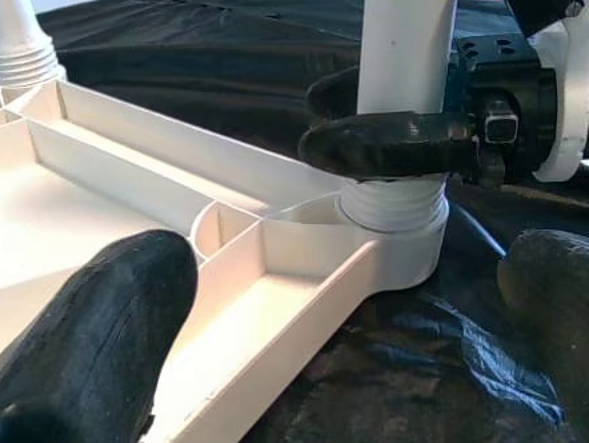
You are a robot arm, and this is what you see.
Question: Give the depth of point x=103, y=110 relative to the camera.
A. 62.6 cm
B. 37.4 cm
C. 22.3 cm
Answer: B

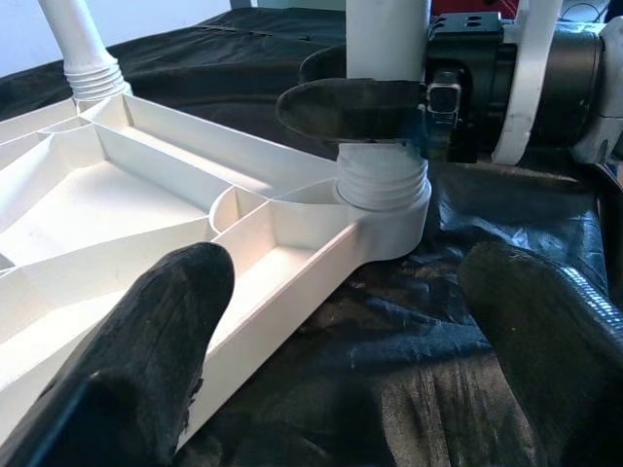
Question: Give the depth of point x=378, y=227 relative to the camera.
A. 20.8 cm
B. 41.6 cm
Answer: A

